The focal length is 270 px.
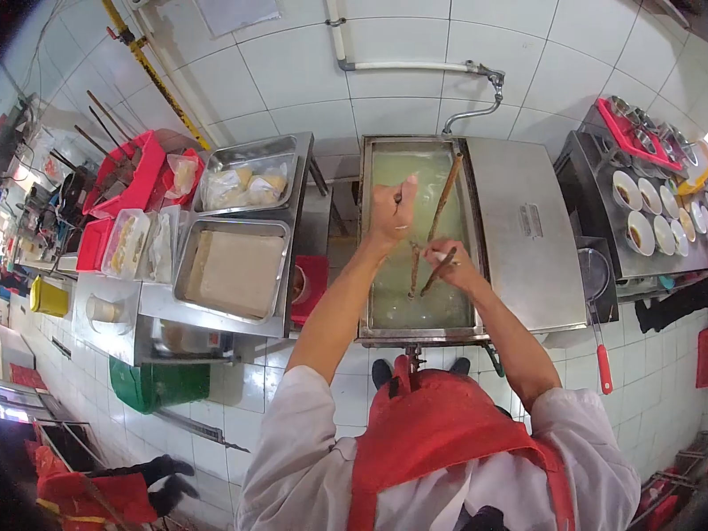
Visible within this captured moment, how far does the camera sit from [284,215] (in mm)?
734

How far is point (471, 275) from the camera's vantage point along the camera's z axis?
0.461 meters

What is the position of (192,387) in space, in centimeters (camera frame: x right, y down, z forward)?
(-95.3, 71.5, 126.7)

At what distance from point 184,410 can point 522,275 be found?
78.32 inches

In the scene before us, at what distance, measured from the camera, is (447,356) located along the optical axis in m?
1.323

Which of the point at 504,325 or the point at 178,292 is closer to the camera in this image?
the point at 504,325

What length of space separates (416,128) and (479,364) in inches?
46.75

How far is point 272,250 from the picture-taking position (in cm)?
72.2

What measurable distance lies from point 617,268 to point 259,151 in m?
1.228

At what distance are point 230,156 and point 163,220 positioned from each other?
0.337 m

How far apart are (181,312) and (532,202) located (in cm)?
106.3

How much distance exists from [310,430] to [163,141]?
4.001 ft

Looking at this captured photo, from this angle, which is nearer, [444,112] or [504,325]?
[504,325]

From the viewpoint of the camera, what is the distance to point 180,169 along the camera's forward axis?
779 mm

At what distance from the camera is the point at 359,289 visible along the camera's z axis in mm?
402

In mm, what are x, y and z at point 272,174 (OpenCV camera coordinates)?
(-243, -267, 749)

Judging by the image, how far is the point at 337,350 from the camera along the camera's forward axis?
1.272 feet

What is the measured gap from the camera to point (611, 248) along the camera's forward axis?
57.5 centimetres

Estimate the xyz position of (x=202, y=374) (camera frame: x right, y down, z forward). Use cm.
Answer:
(-89.3, 63.9, 132.6)

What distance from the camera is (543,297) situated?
575 mm
